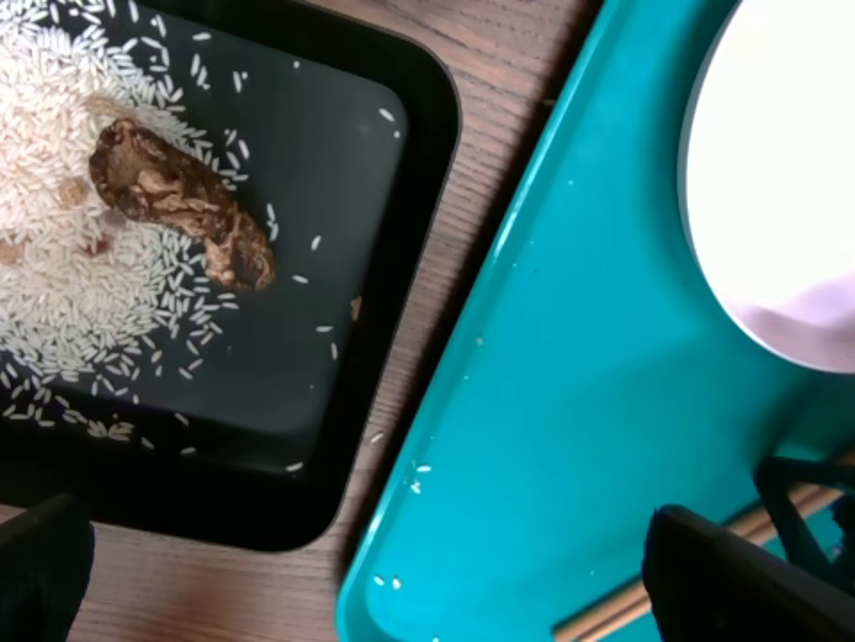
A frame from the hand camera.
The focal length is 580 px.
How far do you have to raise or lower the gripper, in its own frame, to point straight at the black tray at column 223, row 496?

down by 9.9 centimeters

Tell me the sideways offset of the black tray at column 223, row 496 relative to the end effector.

left by 6.1 centimeters

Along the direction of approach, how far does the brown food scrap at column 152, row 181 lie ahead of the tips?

11.8 centimeters

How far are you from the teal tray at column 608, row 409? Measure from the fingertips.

19.5 centimeters

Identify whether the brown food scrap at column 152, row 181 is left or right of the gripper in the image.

left

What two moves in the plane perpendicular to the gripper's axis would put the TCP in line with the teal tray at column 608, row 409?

right by 10.7 centimeters; down by 7.6 centimeters

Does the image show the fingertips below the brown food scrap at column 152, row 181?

yes

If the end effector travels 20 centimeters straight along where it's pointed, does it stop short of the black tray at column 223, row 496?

no

